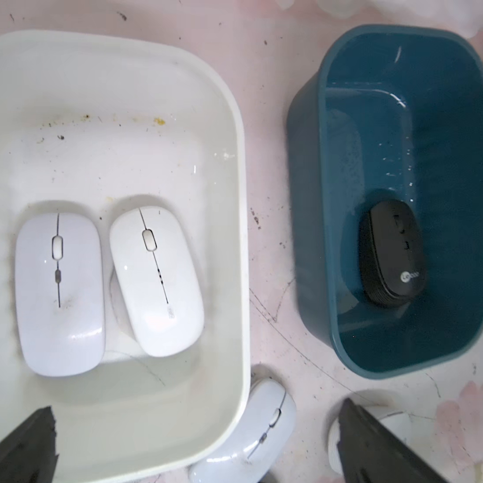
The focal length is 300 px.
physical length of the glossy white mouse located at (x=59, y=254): 11 cm.
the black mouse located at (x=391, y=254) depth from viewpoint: 27 cm.
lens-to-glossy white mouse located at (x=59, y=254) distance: 20 cm.
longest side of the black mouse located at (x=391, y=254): 9 cm.
